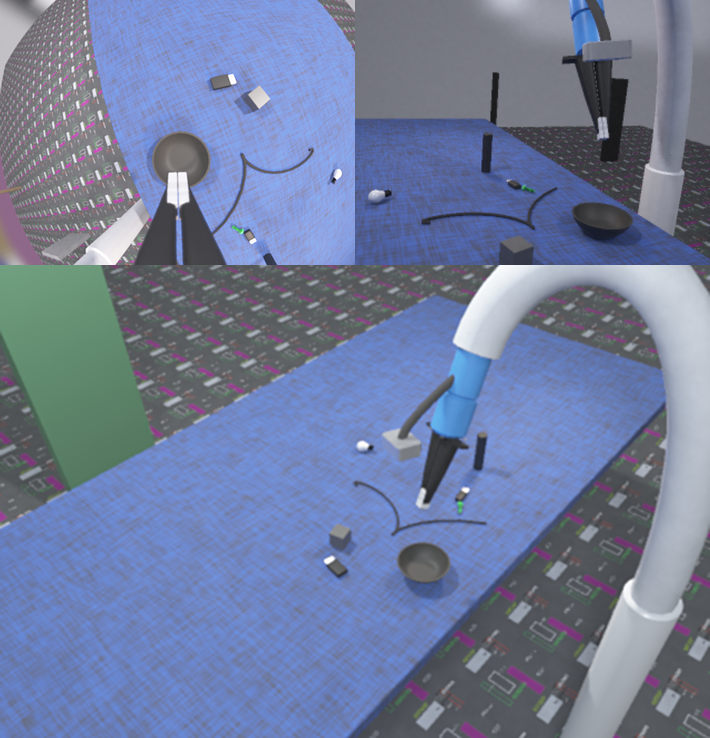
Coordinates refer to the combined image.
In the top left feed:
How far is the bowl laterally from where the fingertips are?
right 0.9 centimetres
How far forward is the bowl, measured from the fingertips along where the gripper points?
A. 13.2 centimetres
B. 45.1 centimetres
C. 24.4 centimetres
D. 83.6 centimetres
A
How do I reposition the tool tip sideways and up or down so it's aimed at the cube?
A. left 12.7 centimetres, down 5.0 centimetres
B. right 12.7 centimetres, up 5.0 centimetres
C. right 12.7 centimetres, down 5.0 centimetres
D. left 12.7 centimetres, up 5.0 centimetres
B
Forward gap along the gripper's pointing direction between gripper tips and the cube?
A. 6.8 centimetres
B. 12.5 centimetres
B
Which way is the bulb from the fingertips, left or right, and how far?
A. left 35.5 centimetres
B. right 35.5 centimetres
B
